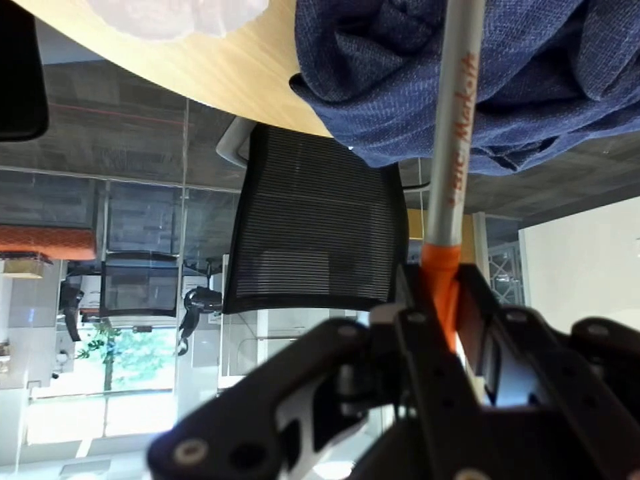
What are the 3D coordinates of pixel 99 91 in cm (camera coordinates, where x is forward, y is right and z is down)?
(244.5, -106.8, -72.3)

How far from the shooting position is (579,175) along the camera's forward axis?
4215 millimetres

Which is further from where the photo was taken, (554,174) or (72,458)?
(72,458)

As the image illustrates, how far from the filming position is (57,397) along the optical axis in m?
4.83

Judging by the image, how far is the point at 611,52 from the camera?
38.0cm

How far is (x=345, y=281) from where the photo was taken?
1.26 m

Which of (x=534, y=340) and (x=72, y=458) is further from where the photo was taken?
(x=72, y=458)

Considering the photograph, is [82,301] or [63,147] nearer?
[63,147]

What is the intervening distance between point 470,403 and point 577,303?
5.00 meters

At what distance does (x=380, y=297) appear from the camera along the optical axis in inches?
51.38

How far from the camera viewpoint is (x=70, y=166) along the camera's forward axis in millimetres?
3480

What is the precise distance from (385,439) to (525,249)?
5469mm

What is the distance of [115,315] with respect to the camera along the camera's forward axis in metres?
3.85

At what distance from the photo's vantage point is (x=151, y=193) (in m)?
3.96

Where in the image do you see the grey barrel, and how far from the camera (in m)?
(458, 126), 0.148 m

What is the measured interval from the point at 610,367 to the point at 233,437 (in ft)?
0.28

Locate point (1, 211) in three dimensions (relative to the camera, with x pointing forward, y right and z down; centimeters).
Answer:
(351.8, -219.2, -20.0)

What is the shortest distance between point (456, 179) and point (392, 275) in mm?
1179
